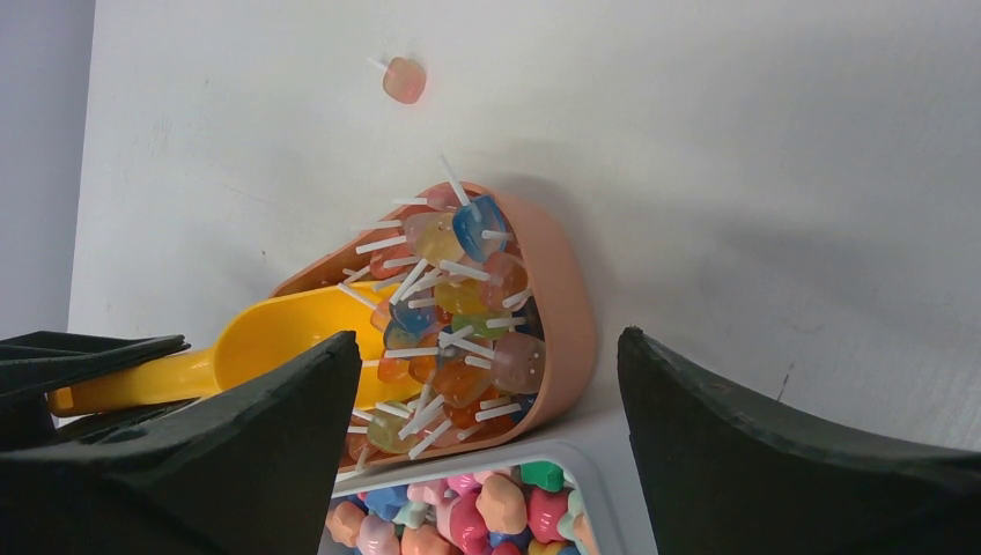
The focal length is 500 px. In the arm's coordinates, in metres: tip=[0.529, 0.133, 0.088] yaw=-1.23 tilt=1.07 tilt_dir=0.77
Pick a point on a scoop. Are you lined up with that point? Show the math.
Scoop: pixel (284, 324)
Where the gripper would land if it went straight down: (536, 336)
Offset right in the image ≈ -0.131 m
Offset up in the image ≈ 0.002 m
Image right, in the arm's axes = (cos(yaw), sin(yaw)) = (cos(-1.23), sin(-1.23)) = (0.334, -0.942)
Image up, in the arm's axes = (-sin(yaw), cos(yaw)) = (0.942, 0.334)
Move = offset right × image right + offset up × image up = -0.131 × (0.334, -0.942) + 0.002 × (0.942, 0.334) = (-0.042, 0.124) m
Target = tip + move = (0.529, 0.133) + (-0.042, 0.124) = (0.487, 0.257) m
Length of the move = √((-0.042)² + 0.124²) = 0.131 m
Lined up (within 0.02 m)? 0.131 ≥ 0.02, so no
